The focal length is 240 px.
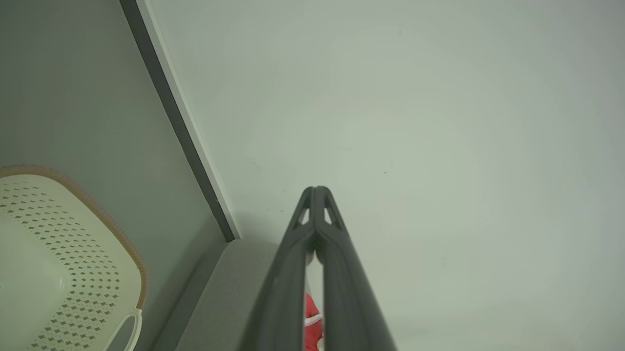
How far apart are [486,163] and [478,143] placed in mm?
72

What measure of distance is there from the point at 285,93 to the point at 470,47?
418mm

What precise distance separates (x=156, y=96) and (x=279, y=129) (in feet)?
1.124

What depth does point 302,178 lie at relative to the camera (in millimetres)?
706

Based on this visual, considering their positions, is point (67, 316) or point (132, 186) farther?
point (132, 186)

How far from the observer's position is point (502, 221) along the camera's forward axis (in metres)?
0.703

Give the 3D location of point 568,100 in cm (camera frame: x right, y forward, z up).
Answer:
(60.8, 52.8, 20.3)

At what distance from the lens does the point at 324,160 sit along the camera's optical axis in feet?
2.193

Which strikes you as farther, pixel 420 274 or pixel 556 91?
pixel 420 274

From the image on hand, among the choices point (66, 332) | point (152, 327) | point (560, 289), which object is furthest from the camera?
point (560, 289)

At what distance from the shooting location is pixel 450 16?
464 millimetres

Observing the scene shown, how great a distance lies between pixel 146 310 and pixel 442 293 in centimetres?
97.7

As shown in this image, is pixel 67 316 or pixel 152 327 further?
pixel 152 327

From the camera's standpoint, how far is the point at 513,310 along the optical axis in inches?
35.70

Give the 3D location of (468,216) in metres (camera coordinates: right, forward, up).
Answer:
(0.474, 0.713, -0.096)

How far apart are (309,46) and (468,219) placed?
67.0cm

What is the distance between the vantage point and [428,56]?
20.04 inches

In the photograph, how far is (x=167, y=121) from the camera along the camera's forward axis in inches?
26.08

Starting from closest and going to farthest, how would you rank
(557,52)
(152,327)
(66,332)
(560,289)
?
(66,332) < (557,52) < (152,327) < (560,289)

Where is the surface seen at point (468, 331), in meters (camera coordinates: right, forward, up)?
(0.686, 1.013, -0.652)

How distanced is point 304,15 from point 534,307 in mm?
1275

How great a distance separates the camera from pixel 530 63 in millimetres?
498

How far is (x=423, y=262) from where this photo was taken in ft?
2.709
